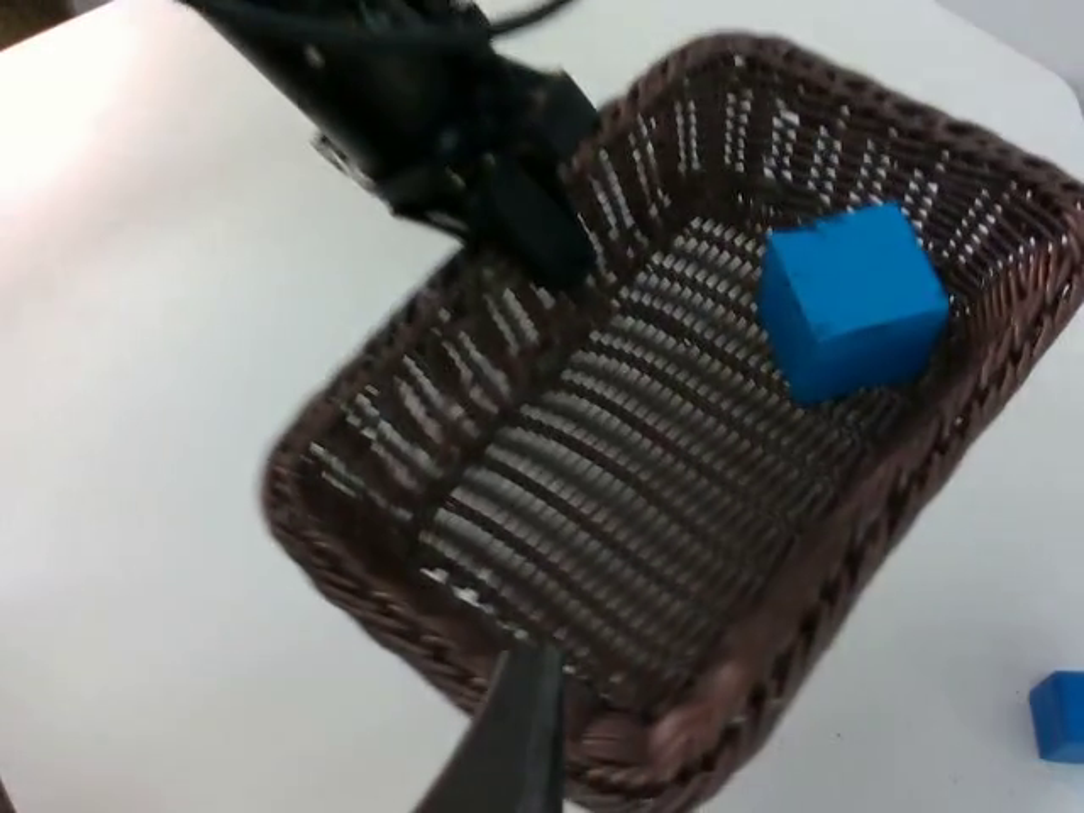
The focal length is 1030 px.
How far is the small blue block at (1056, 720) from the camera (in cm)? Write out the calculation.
True size ≈ 3.8 cm
Endpoints: (1056, 671), (1056, 763)
Size in pixels = 763 - 671 = 92 px
Distance = focal length × true size / size in pixels = 1030 × 3.8 / 92 = 42.5 cm
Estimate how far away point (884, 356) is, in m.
0.451
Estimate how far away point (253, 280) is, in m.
0.579
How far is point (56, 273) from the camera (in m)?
0.585
